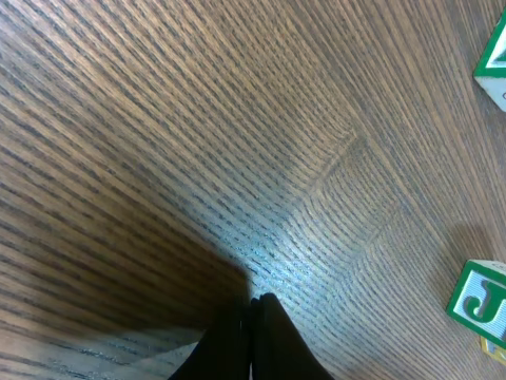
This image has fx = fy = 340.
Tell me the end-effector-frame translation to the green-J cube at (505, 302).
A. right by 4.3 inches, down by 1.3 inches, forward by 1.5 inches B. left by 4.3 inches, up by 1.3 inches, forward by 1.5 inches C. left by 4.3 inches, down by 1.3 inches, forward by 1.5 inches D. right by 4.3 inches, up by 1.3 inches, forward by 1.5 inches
A

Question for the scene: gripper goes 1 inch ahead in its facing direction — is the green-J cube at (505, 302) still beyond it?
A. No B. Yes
B

